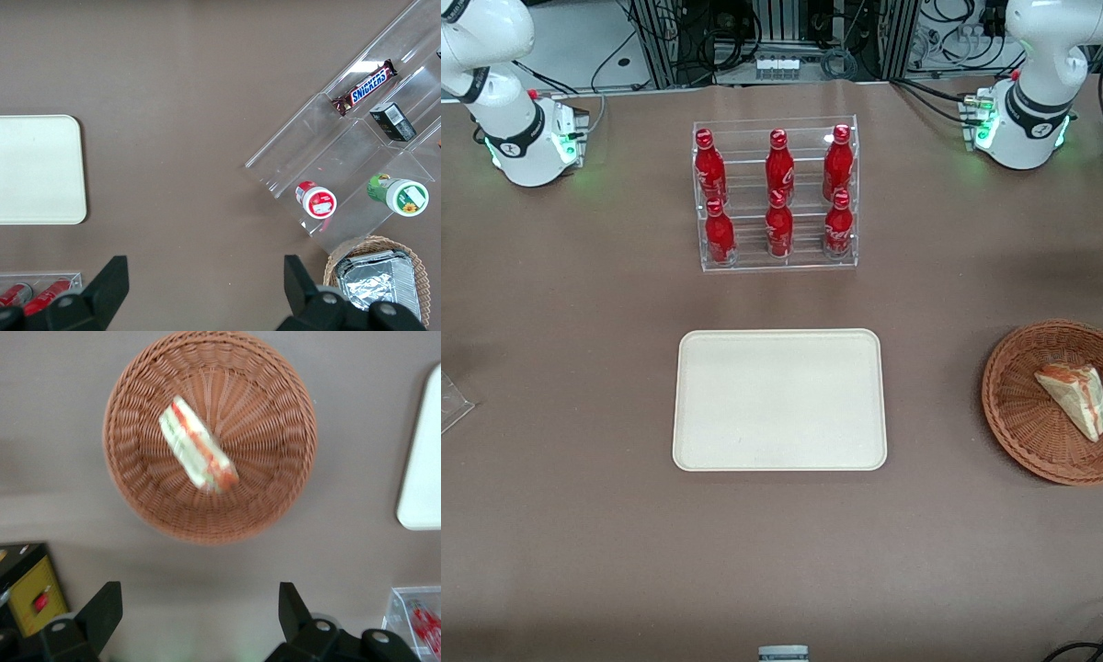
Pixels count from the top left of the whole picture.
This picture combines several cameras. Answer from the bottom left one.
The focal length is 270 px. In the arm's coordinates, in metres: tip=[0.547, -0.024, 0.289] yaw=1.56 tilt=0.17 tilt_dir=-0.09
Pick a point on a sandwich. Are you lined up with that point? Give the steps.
Sandwich: pixel (197, 445)
Spot straight below the gripper: (215, 473)
Gap right in the picture ≈ -0.018 m
Gap up in the picture ≈ 0.061 m
Picture right, in the arm's axes = (cos(yaw), sin(yaw)) = (cos(1.56), sin(1.56)) = (0.011, 1.000)
Picture up, in the arm's axes = (-sin(yaw), cos(yaw)) = (-1.000, 0.011)
Move = gap right · picture right + gap up · picture up = -0.018 · (0.011, 1.000) + 0.061 · (-1.000, 0.011) = (-0.061, -0.017) m
Goal = tip + move = (0.547, -0.024) + (-0.061, -0.017) = (0.486, -0.041) m
Distance to move = √((-0.061)² + (-0.017)²) = 0.063 m
Lined up (within 0.02 m)? 0.063 ≥ 0.02, so no
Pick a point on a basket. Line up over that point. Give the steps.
Basket: pixel (130, 468)
Spot straight below the gripper: (215, 473)
Gap right in the picture ≈ -0.127 m
Gap up in the picture ≈ 0.018 m
Picture right, in the arm's axes = (cos(yaw), sin(yaw)) = (cos(1.56), sin(1.56)) = (0.011, 1.000)
Picture up, in the arm's axes = (-sin(yaw), cos(yaw)) = (-1.000, 0.011)
Move = gap right · picture right + gap up · picture up = -0.127 · (0.011, 1.000) + 0.018 · (-1.000, 0.011) = (-0.019, -0.127) m
Goal = tip + move = (0.547, -0.024) + (-0.019, -0.127) = (0.528, -0.151) m
Distance to move = √((-0.019)² + (-0.127)²) = 0.128 m
Already lined up (within 0.02 m)? 0.128 ≥ 0.02, so no
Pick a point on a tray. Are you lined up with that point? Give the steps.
Tray: pixel (421, 468)
Spot straight below the gripper: (215, 473)
Gap right in the picture ≈ 0.334 m
Gap up in the picture ≈ 0.007 m
Picture right, in the arm's axes = (cos(yaw), sin(yaw)) = (cos(1.56), sin(1.56)) = (0.011, 1.000)
Picture up, in the arm's axes = (-sin(yaw), cos(yaw)) = (-1.000, 0.011)
Move = gap right · picture right + gap up · picture up = 0.334 · (0.011, 1.000) + 0.007 · (-1.000, 0.011) = (-0.003, 0.334) m
Goal = tip + move = (0.547, -0.024) + (-0.003, 0.334) = (0.544, 0.310) m
Distance to move = √((-0.003)² + 0.334²) = 0.334 m
Lined up (within 0.02 m)? 0.334 ≥ 0.02, so no
